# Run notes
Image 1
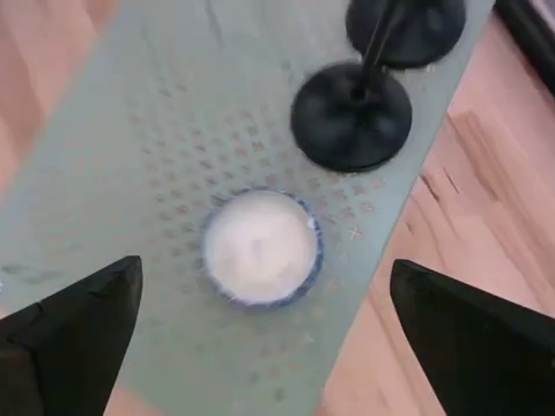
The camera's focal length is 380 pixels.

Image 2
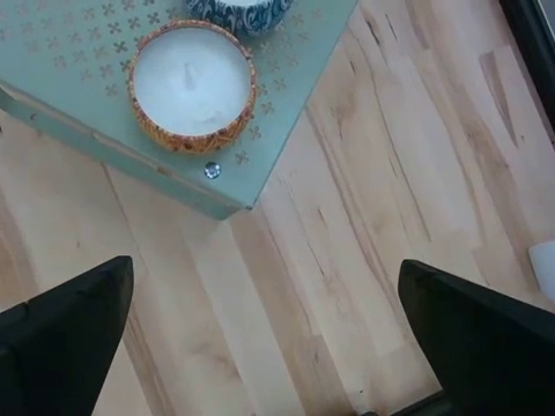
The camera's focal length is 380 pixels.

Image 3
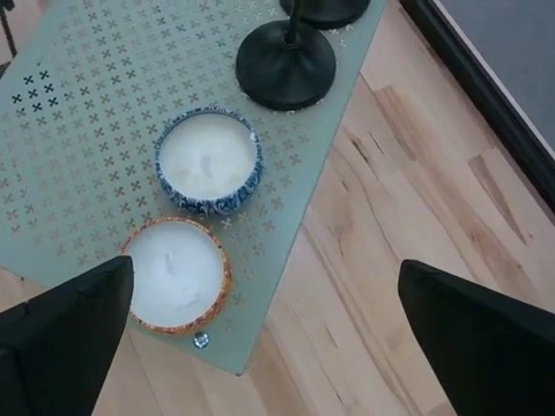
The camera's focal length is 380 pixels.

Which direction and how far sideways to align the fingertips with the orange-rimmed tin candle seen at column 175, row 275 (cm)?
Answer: 4.1 centimeters left
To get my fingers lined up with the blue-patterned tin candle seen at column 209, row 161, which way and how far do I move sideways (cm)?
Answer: 2.5 centimeters left
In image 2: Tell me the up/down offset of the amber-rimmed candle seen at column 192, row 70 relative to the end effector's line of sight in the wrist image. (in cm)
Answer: 5.5 centimeters up
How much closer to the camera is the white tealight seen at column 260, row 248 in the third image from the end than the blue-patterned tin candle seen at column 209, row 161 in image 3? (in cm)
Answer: 2.8 centimeters
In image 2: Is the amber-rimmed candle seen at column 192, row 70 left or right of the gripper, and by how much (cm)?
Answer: 3.0 centimeters left
